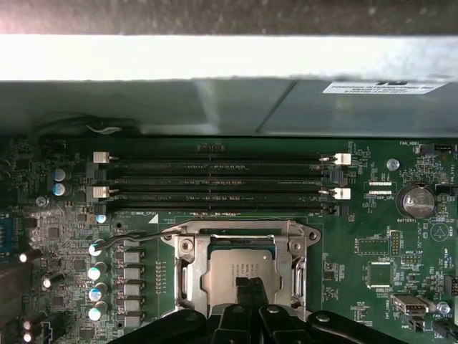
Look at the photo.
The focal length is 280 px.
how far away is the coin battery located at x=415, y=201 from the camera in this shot 0.179 m
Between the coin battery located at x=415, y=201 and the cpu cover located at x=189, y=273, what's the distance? 0.151 m
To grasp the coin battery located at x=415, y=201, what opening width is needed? 0.023 m
